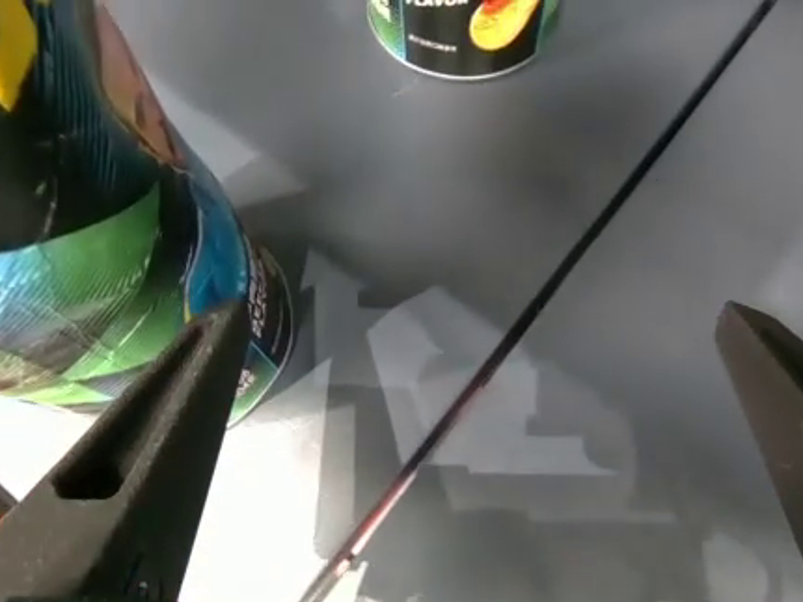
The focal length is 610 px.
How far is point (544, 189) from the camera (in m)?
0.206
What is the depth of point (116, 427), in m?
0.086
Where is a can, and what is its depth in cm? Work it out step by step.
Position in the image: (466, 40)
Edges: (379, 40), (543, 40)
Span in pixels = 543 - 379 = 164 px
Real span: about 5.9 cm
Depth = focal length * real span / span in pixels = 610 * 5.9 / 164 = 21.9 cm
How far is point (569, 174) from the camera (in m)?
0.208
